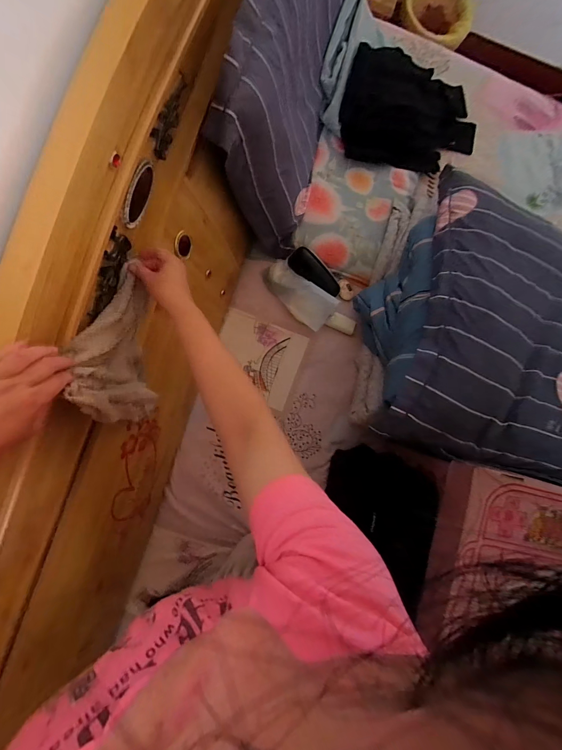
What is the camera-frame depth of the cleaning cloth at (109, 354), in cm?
47.6
